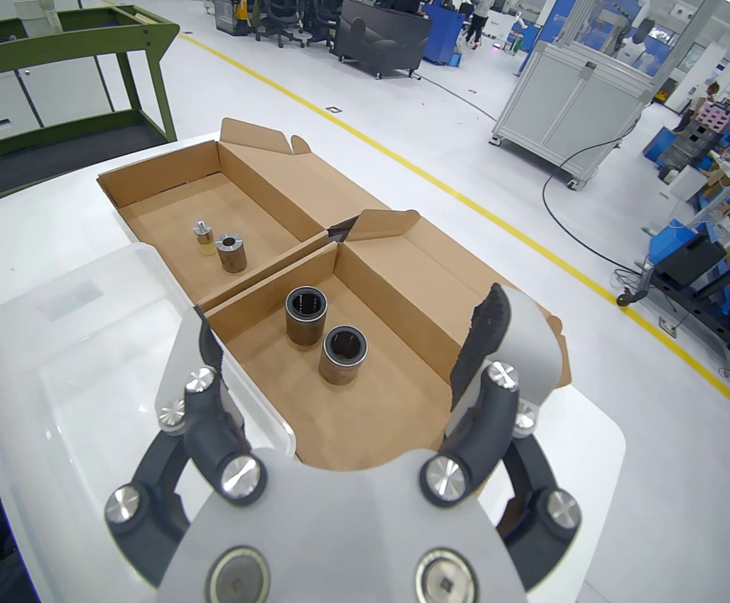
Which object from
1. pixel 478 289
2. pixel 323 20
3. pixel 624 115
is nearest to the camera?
pixel 478 289

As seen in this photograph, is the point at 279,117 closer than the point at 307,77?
Yes

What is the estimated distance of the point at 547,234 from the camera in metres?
1.888

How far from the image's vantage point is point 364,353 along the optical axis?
31.2 centimetres

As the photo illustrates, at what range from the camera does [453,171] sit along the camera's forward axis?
2.152m

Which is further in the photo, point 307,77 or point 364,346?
point 307,77

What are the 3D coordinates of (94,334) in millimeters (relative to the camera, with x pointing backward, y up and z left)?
(-344, -56, 340)

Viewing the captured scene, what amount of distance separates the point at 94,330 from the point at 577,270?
2247 millimetres

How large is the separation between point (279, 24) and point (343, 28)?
0.889 metres

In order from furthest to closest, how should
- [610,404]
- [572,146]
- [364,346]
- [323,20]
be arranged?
[323,20] → [572,146] → [610,404] → [364,346]

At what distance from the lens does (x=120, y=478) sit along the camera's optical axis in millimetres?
265

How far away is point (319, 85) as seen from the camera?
2732 mm

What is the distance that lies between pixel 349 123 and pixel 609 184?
2850 millimetres

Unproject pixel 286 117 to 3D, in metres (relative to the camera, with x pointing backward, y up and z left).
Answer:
(-2.127, 1.371, 0.548)

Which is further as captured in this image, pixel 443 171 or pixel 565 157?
pixel 565 157

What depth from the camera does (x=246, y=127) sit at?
0.568 meters

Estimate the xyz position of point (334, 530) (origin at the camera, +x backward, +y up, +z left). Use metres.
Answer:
(-0.050, -0.046, 0.004)

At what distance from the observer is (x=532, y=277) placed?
61.40 inches

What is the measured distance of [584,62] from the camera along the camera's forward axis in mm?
1947

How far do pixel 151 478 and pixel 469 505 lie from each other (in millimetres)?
77

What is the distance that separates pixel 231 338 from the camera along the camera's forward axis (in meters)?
0.369

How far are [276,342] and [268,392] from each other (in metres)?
0.067

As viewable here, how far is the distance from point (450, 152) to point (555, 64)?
3.612 ft
